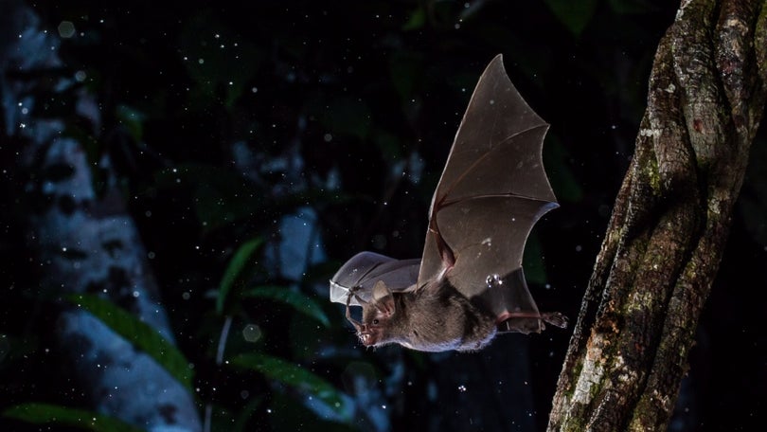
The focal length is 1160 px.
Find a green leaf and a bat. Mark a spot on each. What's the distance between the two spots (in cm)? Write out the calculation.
Green leaf: at (137, 334), depth ≈ 100.6 cm
Bat: at (464, 239), depth ≈ 63.4 cm
Offset across the image ≈ 27.2 cm
Depth offset = 100.6 − 63.4 = 37.2 cm
Total distance = √(offset across the image² + depth offset²) = √(27.2² + 37.2²) = 46.1 cm
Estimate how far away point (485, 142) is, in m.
0.63
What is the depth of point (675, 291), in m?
0.53
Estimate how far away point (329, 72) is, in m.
1.11
